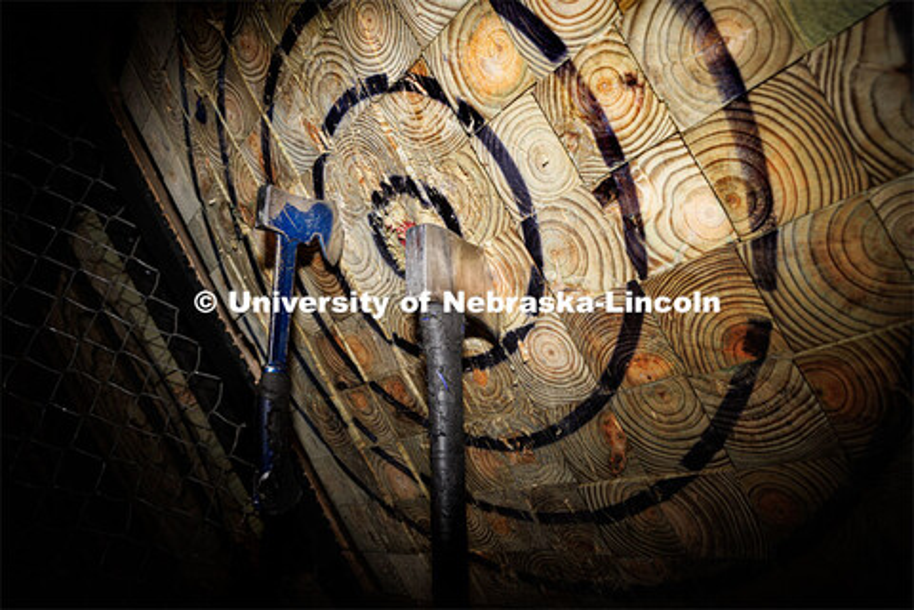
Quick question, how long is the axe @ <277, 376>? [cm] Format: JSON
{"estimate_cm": 32.6}
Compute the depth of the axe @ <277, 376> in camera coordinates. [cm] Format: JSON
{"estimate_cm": 52.7}
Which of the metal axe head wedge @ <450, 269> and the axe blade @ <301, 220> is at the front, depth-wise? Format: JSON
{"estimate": "metal axe head wedge"}
